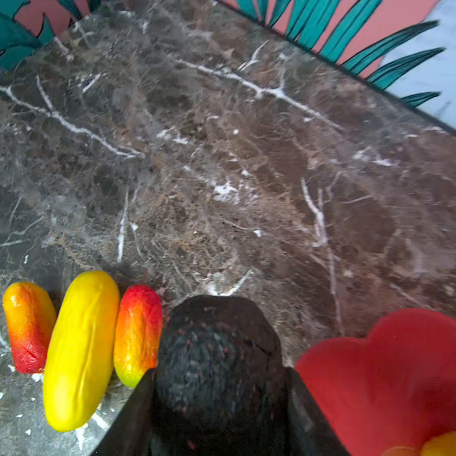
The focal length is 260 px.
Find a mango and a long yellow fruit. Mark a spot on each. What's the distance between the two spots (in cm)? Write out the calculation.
Mango: at (140, 311), depth: about 22.5 cm
Long yellow fruit: at (79, 364), depth: about 19.7 cm
Gap in the image plane: about 4.9 cm
Depth gap = 22.5 - 19.7 = 2.8 cm
Distance = sqrt(gap in the image plane^2 + depth gap^2) = sqrt(4.9^2 + 2.8^2) = 5.6 cm
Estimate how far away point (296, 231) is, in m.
0.285
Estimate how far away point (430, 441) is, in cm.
19.8
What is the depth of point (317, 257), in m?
0.275
